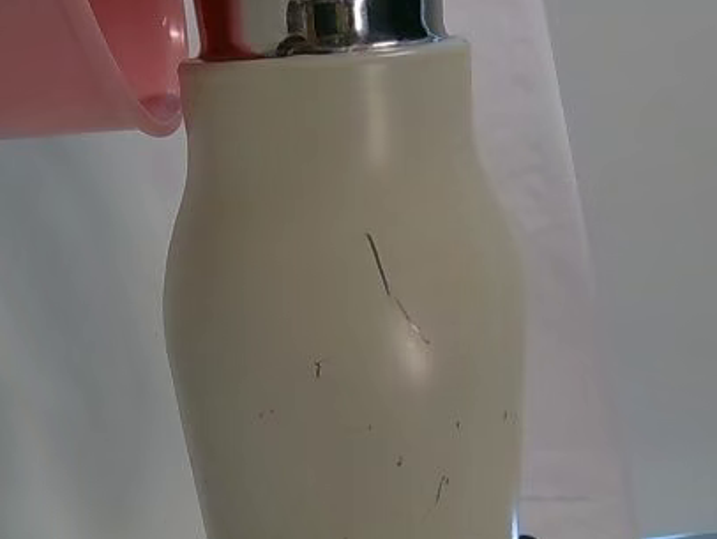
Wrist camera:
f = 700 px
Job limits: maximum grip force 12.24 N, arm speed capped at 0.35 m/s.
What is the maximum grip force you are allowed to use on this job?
12.24 N
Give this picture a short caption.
A scratched bottle up close
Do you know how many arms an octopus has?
An octopus has eight arms.
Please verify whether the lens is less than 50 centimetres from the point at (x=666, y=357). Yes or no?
no
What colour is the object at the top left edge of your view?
Pink
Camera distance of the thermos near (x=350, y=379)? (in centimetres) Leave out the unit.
11
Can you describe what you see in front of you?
A cream-coloured bottle with a shiny metallic neck fills the middle of the view, and its surface has several dark scratches. Part of a pink, rounded-edged object shows at the top left, and the background is pale and plain.
